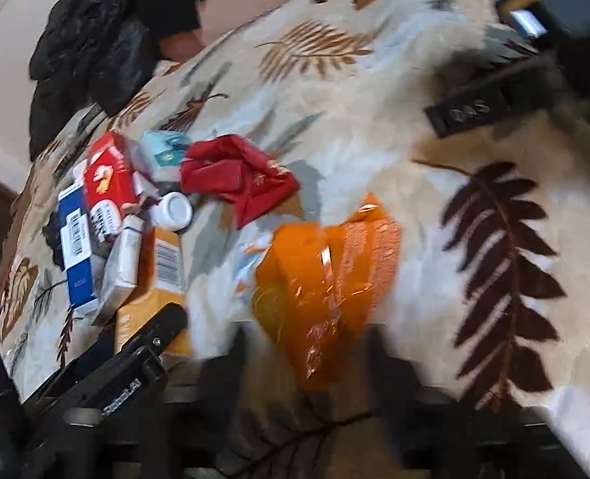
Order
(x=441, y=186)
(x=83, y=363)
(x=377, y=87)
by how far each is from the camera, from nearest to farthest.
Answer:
(x=441, y=186) < (x=83, y=363) < (x=377, y=87)

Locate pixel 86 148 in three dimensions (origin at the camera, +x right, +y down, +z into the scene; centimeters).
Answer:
(-38.9, -16.9, 51.4)

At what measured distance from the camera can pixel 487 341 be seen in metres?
0.120

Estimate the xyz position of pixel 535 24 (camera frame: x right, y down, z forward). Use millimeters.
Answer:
(89, -82, 80)

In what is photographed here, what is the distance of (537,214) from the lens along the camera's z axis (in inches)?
5.19

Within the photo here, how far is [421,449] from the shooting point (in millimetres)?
61

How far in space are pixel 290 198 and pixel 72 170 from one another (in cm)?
48.8

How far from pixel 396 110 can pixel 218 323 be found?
0.185m

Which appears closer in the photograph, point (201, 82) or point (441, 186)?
point (441, 186)

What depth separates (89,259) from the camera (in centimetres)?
23.4

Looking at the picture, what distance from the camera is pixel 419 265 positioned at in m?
0.154

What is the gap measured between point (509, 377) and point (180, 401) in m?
0.125

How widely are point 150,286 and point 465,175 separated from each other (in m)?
0.207

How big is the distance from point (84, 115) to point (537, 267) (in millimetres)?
754

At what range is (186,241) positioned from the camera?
251 millimetres

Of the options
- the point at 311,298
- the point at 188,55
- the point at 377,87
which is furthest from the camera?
the point at 188,55

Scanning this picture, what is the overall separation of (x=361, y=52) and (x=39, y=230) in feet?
1.900

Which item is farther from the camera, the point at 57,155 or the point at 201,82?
the point at 57,155

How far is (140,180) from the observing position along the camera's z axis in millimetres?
233

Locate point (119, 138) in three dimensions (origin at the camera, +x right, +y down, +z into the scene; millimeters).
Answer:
(-144, -83, 236)

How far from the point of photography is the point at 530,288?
12.0 cm

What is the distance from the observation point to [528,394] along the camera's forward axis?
101 millimetres

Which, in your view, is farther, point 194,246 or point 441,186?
point 194,246
